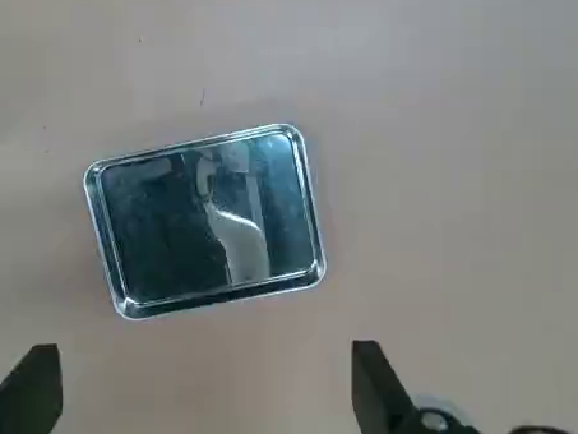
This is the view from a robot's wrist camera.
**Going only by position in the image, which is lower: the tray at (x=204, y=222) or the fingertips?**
In the image, the fingertips appear lower than the tray at (x=204, y=222).

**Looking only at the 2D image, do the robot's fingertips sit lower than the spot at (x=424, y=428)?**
No.

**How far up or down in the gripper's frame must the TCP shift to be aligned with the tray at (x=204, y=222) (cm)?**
Move 5.8 cm down.

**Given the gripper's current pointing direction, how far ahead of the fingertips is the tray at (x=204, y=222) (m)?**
Something like 0.442 m.

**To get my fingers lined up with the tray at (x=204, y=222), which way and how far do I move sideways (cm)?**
It's 3.3 cm left.

